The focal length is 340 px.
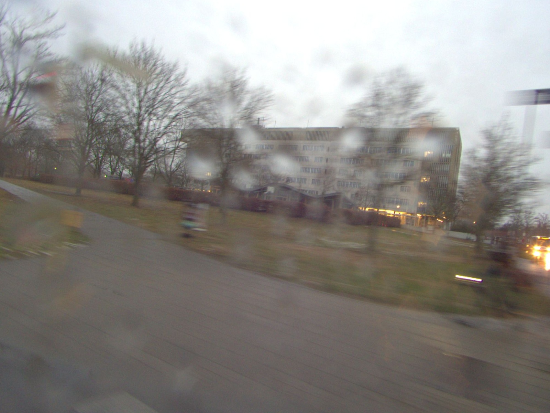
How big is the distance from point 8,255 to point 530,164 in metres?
25.6

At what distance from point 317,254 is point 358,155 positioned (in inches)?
297

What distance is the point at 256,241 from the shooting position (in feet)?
47.0

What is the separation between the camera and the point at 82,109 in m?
4.76

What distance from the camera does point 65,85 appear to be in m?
4.54

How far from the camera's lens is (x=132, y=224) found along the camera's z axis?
1365 centimetres

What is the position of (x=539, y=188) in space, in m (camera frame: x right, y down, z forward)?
(15.48, -1.01, 19.20)

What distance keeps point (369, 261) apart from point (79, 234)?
981cm

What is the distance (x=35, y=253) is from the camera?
6996 millimetres

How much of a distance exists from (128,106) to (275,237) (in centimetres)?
1385

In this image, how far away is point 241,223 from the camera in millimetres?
27437

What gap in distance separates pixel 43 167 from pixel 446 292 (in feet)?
28.7

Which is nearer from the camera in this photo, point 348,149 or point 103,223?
point 103,223

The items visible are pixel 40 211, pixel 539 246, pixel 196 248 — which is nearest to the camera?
pixel 196 248

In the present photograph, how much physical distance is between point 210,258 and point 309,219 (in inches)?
1289

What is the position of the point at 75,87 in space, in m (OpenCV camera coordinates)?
(-2.56, -1.46, 4.52)

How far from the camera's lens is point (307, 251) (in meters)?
13.6

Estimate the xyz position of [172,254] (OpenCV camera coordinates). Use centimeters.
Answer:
(-255, 116, 856)

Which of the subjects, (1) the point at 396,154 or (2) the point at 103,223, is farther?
(1) the point at 396,154

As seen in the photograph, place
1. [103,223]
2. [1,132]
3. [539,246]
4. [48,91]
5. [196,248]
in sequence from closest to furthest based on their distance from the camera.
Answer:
[48,91]
[196,248]
[103,223]
[1,132]
[539,246]

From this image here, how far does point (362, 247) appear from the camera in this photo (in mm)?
20093

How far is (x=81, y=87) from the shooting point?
185 inches

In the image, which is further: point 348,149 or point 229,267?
point 348,149
